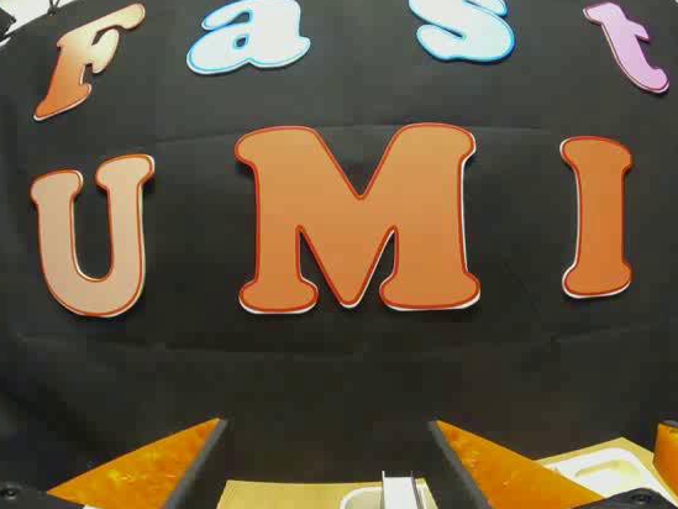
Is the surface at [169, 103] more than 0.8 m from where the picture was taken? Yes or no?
No.
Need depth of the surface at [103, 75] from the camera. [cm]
64.1 cm.
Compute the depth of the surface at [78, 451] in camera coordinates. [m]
0.642 m.
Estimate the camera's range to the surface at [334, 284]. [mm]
587 mm.
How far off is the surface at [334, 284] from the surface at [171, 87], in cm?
50.6 cm.
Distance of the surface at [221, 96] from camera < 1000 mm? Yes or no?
Yes.
